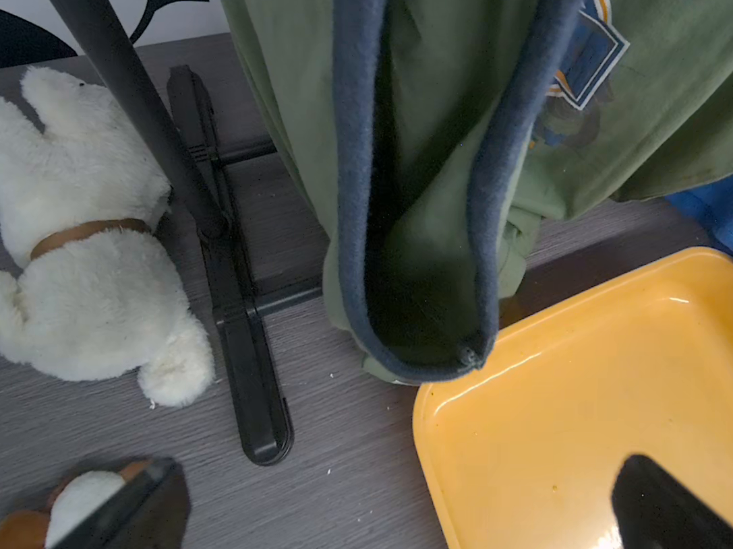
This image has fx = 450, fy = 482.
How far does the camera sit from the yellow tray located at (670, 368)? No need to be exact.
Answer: 442 mm from the camera.
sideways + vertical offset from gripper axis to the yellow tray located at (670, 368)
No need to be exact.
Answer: Shift 271 mm to the right and 226 mm down.
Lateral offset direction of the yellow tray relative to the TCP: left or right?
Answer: Right, I think.
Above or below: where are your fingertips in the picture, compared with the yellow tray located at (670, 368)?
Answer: In the picture, the fingertips are below the yellow tray located at (670, 368).
